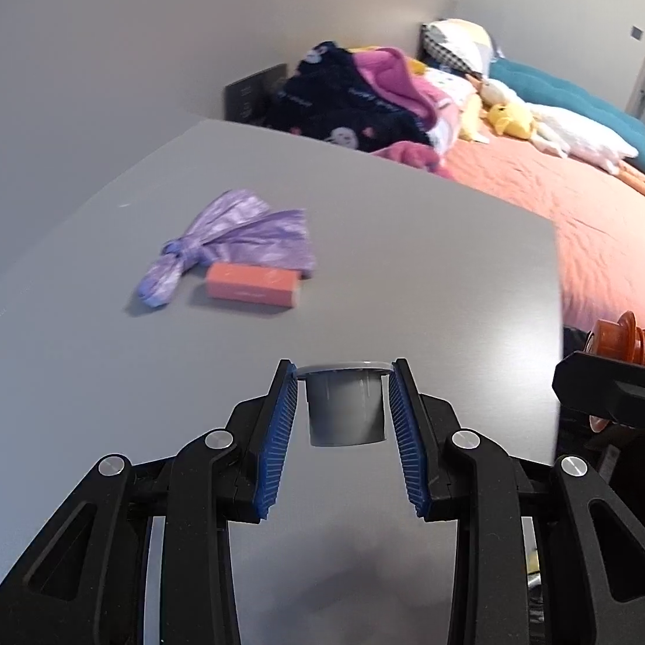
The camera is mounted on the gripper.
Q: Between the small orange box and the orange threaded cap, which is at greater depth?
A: The small orange box.
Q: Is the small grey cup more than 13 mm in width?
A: Yes.
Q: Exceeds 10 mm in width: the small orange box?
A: Yes.
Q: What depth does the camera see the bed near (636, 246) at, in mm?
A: 886 mm.
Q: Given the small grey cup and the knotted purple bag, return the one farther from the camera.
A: The knotted purple bag.
